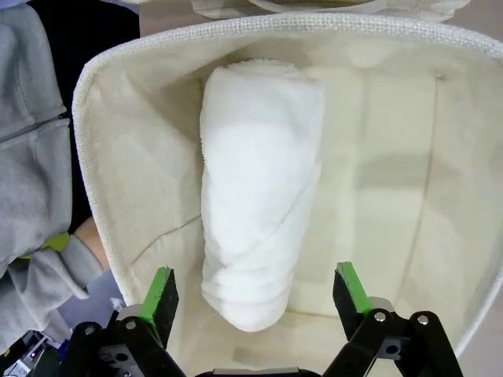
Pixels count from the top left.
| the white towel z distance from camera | 18.6 centimeters |
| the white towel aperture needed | 8.1 centimeters |
